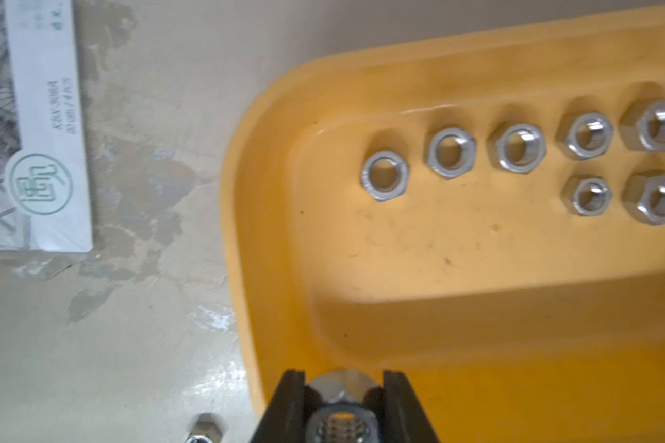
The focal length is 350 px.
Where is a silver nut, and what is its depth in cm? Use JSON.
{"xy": [657, 194], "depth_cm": 18.1}
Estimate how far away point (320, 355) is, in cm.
19.8
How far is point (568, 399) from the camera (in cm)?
17.3
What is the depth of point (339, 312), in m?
0.201
